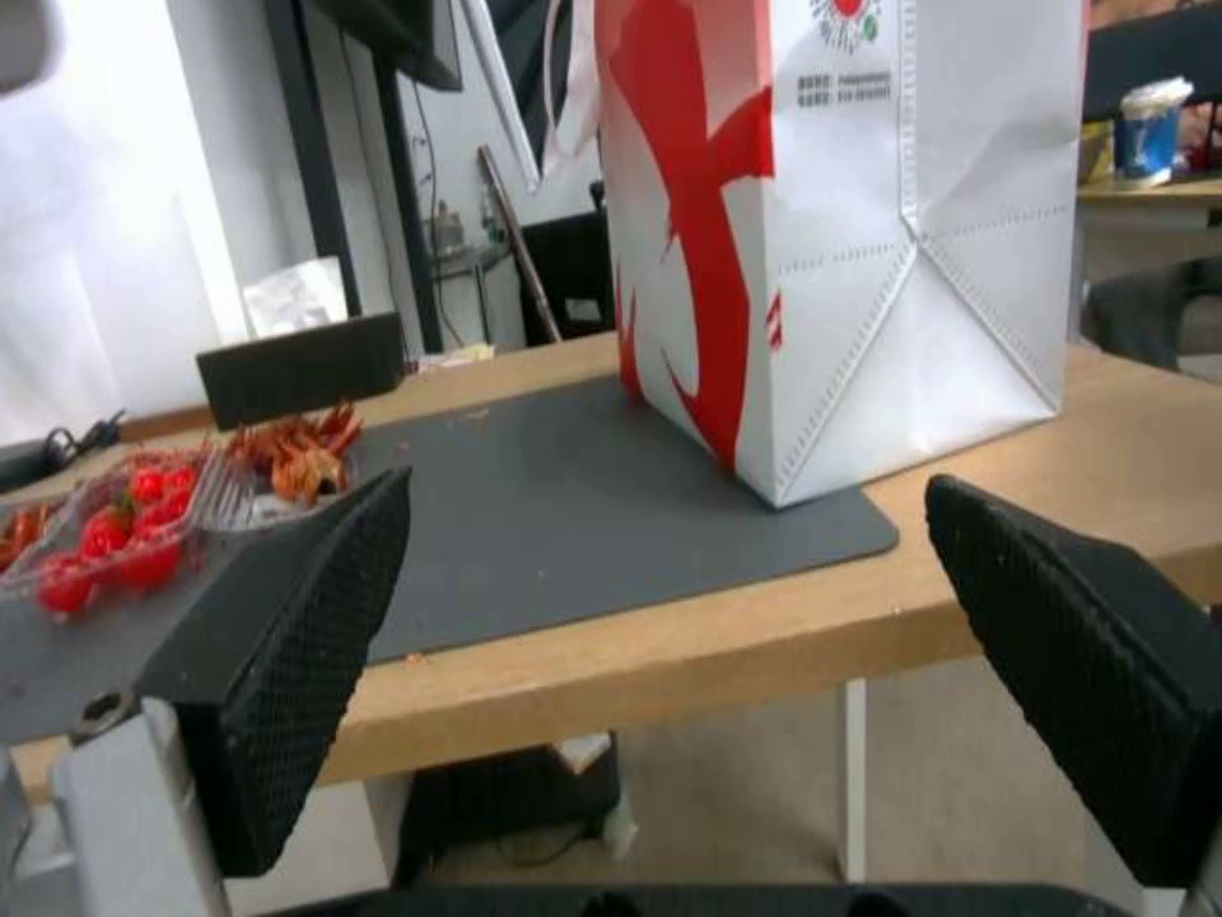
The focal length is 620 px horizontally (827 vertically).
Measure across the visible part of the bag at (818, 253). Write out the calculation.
Actual size ≈ 30.1 cm
Edge pixels: (612, 253), (1071, 253)
Size in the image = 1071 - 612 = 459 px
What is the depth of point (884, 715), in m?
1.329
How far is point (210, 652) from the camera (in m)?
0.076
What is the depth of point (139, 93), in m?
0.788
